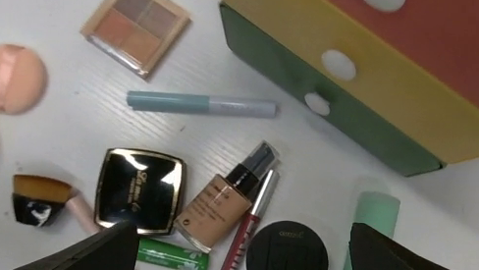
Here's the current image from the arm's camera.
<question>Teleop check — nudging the hand 20 centimeters forward, would it still be short of the red gloss stick? (Y/N)</question>
<answer>N</answer>
<question>Teleop check — nudging the hand 20 centimeters forward, would it still be short of the square black compact at (140, 183)? (Y/N)</question>
<answer>N</answer>
<question>Teleop check — nudging the hand 5 centimeters forward, would it still be short of the green tube at (160, 253)? (Y/N)</question>
<answer>Y</answer>
<question>Looking at the image, how far left or right of the fingertips is the green tube at (160, 253)?</question>
<answer>6.9 centimeters to the left</answer>
<question>You're trying to reach the red gloss stick. Move left or right?</question>
<answer>left</answer>
